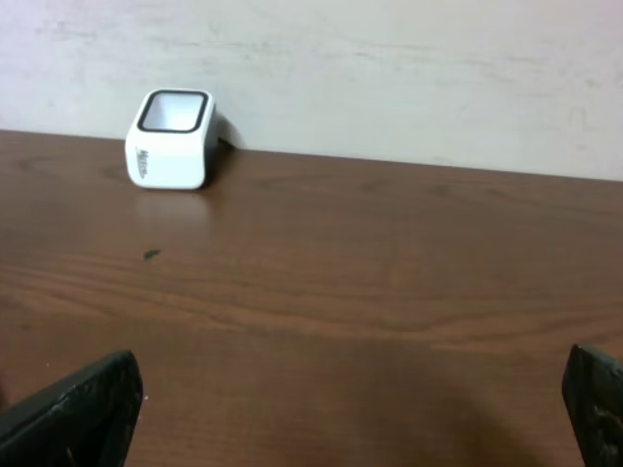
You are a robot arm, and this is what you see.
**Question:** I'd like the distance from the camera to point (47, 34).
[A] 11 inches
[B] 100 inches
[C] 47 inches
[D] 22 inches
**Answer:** [D] 22 inches

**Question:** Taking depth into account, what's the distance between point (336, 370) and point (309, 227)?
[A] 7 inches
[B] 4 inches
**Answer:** [A] 7 inches

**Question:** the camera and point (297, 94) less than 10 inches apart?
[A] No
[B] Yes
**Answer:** [A] No

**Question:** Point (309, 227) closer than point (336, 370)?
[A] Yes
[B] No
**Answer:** [B] No

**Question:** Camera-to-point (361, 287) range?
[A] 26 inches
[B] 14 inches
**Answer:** [B] 14 inches

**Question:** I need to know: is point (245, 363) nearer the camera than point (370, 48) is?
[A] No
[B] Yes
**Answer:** [B] Yes

